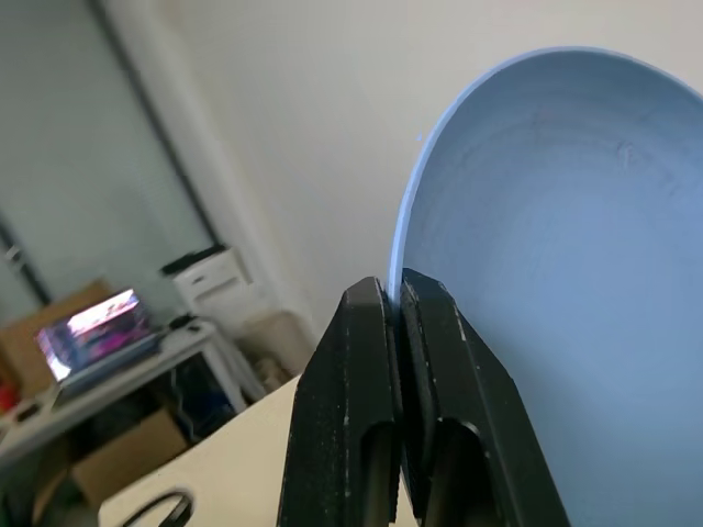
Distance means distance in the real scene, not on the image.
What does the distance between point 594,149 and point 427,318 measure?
115mm

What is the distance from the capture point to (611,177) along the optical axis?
0.499ft

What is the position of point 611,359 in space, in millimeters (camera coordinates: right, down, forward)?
(81, 30, 132)

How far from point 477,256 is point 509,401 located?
0.222 ft

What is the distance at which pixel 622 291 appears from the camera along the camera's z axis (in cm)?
14.2

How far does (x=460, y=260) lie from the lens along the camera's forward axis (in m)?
0.123

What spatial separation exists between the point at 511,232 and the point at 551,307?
0.026 metres

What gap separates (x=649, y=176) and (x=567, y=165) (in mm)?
39

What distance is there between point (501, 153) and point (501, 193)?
0.012m

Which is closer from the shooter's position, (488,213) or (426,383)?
(426,383)

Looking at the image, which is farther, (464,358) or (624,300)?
(624,300)

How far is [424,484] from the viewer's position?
2.58 inches

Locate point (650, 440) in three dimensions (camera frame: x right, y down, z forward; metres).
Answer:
(0.088, 0.052, 0.124)

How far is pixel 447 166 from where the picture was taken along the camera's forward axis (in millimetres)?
121

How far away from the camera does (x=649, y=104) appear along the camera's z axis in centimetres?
14.8

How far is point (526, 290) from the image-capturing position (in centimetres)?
13.0

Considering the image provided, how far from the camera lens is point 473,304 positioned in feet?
0.401

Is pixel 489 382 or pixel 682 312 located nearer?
pixel 489 382

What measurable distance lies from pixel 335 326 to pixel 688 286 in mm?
144

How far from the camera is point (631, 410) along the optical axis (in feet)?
0.418

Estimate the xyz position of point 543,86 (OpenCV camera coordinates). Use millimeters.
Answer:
(60, -54, 132)
